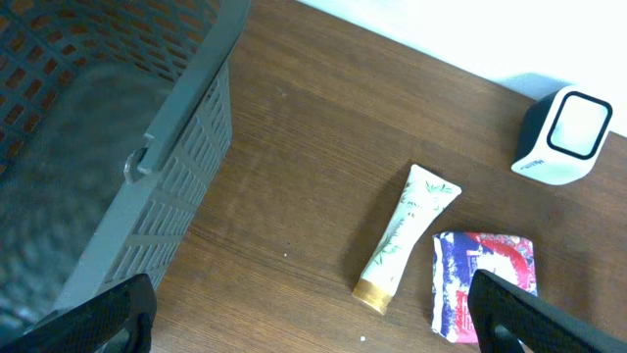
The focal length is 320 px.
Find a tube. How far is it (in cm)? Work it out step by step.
Location: (429, 192)
Edges: (360, 299), (437, 177)
Size in pixels = sqrt((437 - 360)^2 + (299 - 177)^2) = 144 px
Physical size ≈ 20.7 cm
Depth = focal length * physical size / size in pixels = 320 * 20.7 / 144 = 46.0 cm
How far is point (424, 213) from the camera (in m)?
0.445
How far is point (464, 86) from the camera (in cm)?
53.3
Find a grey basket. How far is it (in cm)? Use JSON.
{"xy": [114, 65], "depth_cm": 47.1}
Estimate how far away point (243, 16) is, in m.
0.221
